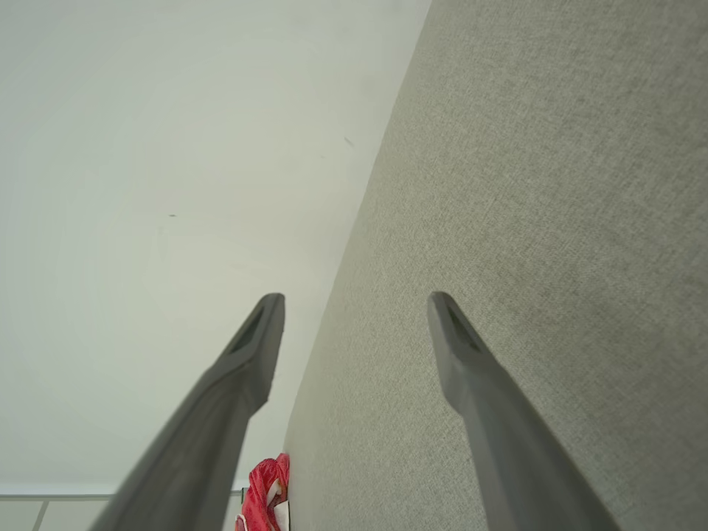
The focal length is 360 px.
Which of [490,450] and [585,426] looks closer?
[490,450]

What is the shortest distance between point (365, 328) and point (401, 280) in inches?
2.77

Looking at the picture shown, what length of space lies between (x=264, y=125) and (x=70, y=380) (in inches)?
26.88

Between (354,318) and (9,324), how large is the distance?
70.1 centimetres

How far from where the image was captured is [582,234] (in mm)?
131

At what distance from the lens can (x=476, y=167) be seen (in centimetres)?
19.4

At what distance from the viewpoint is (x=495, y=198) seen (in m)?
0.175

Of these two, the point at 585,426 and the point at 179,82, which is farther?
the point at 179,82

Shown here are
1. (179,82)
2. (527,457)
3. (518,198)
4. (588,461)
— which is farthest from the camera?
(179,82)

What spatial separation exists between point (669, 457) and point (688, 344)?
34 millimetres

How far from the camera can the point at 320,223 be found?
2.010 feet

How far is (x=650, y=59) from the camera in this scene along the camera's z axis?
0.375 ft

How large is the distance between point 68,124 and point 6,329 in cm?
43.5

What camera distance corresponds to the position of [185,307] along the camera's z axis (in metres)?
0.682

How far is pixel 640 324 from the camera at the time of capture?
0.110 meters

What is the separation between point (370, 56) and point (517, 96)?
36.5cm

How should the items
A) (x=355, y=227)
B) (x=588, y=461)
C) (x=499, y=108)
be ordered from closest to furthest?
(x=588, y=461) < (x=499, y=108) < (x=355, y=227)

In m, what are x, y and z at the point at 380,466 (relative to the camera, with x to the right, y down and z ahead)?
(0.019, 0.139, 0.247)

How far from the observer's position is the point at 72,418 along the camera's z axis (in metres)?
0.823

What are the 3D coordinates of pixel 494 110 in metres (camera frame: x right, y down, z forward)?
(0.074, -0.082, 0.187)

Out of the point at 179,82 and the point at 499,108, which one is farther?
the point at 179,82

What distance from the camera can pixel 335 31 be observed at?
45.3 centimetres

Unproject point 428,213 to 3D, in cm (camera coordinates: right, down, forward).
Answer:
(4.9, -3.4, 23.5)
